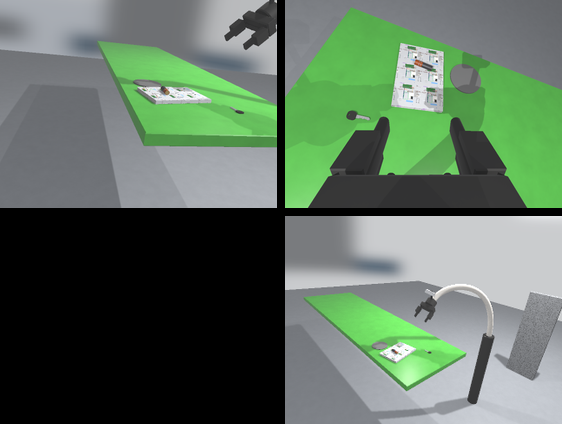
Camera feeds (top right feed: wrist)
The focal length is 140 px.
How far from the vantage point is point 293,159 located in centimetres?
27.5

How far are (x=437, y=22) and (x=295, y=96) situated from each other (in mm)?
1417

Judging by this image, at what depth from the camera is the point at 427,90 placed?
375 mm

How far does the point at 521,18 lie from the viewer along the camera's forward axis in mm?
1742

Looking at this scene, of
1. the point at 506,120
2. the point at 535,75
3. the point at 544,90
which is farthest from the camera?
the point at 535,75

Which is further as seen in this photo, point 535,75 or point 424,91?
point 535,75

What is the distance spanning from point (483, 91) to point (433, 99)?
0.167 metres

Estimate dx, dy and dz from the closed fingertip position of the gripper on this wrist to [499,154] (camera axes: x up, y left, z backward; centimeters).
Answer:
(-10.5, -20.0, -20.4)

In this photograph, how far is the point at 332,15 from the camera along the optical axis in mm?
1178

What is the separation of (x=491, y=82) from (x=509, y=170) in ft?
0.812

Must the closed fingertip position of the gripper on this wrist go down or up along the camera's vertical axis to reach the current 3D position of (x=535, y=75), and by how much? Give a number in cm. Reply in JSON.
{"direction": "up", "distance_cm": 31.4}

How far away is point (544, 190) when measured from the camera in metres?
0.362

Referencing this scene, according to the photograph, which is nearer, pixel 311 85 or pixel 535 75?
pixel 311 85

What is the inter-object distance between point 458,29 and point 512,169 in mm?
1413

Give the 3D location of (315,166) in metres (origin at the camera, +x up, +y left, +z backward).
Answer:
(-0.122, 0.211, -0.278)

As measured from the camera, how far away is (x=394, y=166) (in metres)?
0.308

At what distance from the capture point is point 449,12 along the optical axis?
4.922 feet

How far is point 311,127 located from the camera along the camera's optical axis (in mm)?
300

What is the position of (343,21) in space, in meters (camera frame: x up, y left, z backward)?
(0.235, 0.227, -0.406)

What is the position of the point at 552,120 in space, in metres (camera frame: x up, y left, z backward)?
(-0.053, -0.402, -0.445)

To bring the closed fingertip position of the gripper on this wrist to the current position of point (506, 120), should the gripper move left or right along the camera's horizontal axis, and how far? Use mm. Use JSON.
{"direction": "right", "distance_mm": 241}

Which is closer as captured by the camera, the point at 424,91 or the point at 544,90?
the point at 424,91

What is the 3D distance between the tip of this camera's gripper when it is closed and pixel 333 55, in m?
0.335

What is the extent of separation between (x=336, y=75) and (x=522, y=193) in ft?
1.759

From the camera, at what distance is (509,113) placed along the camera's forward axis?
419mm

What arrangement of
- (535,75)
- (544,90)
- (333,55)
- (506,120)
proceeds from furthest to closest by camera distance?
(535,75)
(544,90)
(506,120)
(333,55)

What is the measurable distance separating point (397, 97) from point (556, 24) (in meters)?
2.580
